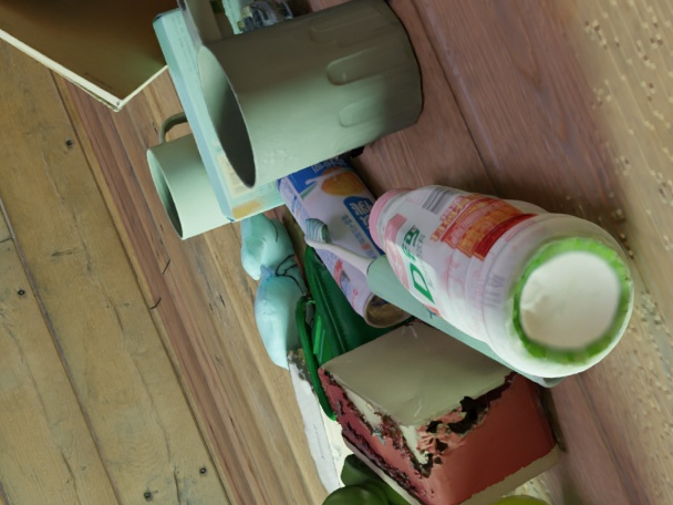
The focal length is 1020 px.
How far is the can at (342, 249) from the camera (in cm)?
68.5
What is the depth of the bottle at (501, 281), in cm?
49.8
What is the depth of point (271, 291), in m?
0.924
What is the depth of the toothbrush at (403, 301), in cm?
58.0
